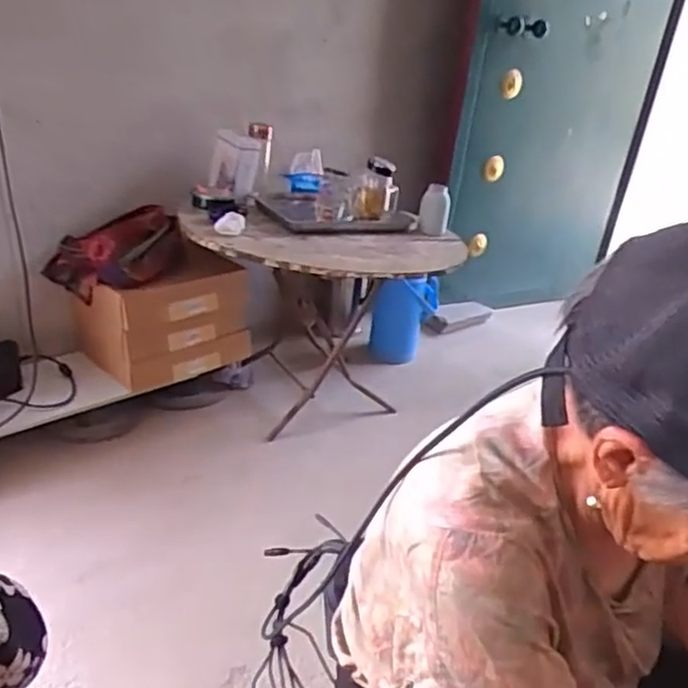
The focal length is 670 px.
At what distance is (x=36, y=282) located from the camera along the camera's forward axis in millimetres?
1643

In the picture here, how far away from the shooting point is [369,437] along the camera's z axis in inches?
67.28

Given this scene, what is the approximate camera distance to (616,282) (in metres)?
0.396

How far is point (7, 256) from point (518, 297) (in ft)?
6.090

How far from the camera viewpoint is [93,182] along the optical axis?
1780mm

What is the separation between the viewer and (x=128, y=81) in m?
1.666

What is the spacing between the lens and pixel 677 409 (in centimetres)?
34.7

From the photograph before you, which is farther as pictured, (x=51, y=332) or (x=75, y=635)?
(x=51, y=332)

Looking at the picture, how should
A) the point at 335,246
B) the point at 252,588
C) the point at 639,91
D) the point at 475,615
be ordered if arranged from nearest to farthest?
the point at 475,615
the point at 252,588
the point at 335,246
the point at 639,91

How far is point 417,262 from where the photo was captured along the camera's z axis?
1.559 meters

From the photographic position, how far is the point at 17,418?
5.023 feet

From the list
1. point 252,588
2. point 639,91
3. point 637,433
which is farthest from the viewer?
point 639,91

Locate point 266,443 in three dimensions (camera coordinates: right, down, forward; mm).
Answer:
(-195, 252, 1692)

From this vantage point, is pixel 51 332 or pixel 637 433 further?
pixel 51 332

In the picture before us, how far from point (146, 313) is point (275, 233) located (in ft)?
1.183

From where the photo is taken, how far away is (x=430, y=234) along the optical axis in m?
1.828

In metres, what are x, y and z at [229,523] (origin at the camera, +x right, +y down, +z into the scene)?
(-0.248, 0.391, 1.456)

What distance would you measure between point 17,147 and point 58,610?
3.660ft

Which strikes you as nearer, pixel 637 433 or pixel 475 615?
pixel 637 433

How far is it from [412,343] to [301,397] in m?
0.460

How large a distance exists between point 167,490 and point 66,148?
2.917ft

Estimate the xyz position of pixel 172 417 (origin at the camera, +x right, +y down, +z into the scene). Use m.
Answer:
(-0.456, 0.196, 1.803)

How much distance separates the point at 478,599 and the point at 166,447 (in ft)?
4.529
